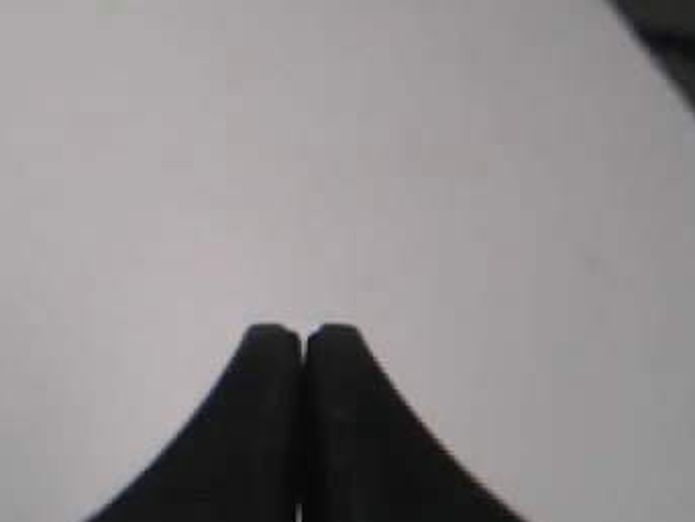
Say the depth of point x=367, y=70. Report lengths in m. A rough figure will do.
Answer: 0.41
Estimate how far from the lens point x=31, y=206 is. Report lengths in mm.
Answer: 337
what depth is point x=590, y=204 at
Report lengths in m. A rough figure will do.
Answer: 0.37
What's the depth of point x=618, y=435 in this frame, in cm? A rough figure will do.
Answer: 31
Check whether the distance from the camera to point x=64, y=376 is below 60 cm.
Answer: yep
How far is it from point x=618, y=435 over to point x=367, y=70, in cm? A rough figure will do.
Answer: 18
